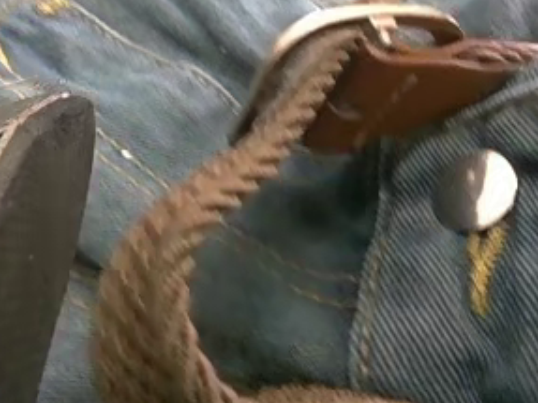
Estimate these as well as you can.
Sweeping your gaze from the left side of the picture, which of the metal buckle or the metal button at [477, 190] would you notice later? the metal button
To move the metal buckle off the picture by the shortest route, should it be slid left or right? right
